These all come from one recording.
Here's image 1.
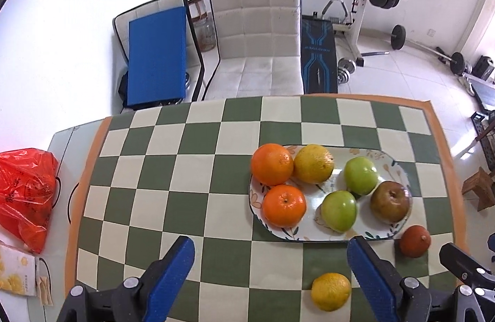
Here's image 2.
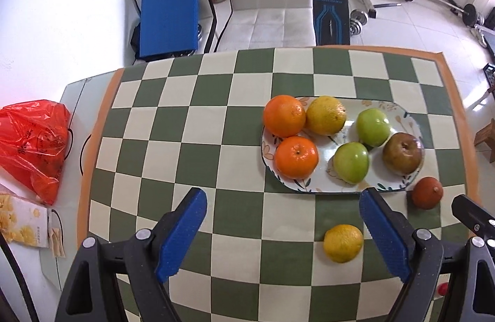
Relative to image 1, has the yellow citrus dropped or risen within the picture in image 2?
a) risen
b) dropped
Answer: a) risen
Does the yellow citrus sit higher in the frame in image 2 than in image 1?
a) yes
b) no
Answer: a) yes
